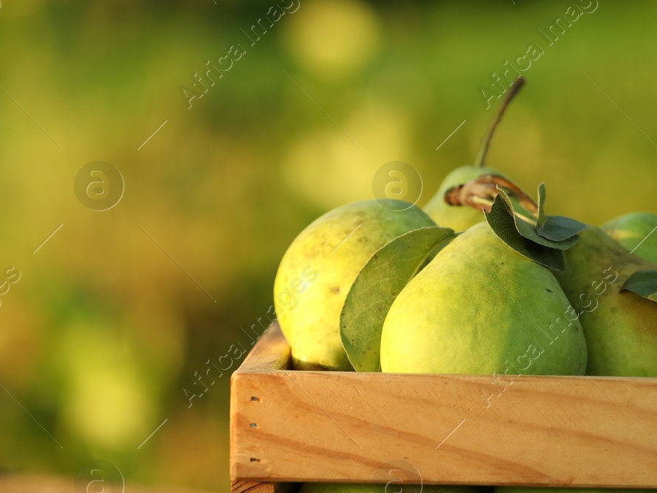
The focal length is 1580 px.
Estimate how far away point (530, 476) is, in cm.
50.5
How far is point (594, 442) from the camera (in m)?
0.504
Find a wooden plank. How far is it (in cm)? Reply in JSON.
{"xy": [620, 432], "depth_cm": 50.4}
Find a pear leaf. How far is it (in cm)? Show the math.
Location: (383, 292)
Edges: (347, 359), (421, 228)
Apparent size = √((421 - 347)² + (359 - 228)²) = 150 px
Actual size ≈ 5.2 cm
Depth = focal length · actual size / apparent size = 1580 · 5.2 / 150 = 54.8 cm
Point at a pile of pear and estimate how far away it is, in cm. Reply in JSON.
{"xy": [585, 323], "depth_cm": 55.4}
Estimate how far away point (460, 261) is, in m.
0.528
